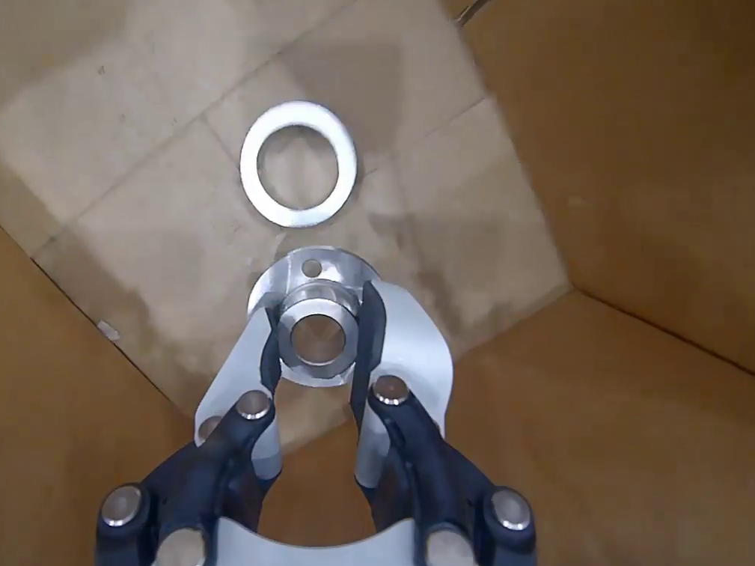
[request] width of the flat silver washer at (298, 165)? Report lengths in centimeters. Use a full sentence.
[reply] Width-wise, the flat silver washer at (298, 165) comes in at 5 cm.
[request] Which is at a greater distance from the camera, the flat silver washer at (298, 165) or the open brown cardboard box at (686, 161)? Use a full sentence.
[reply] Depth comparison of the flat silver washer at (298, 165) and the open brown cardboard box at (686, 161): the farther is the flat silver washer.
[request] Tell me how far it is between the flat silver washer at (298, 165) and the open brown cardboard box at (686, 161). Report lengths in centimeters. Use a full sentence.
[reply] Going straight from the flat silver washer at (298, 165) to the open brown cardboard box at (686, 161) covers 14 cm.
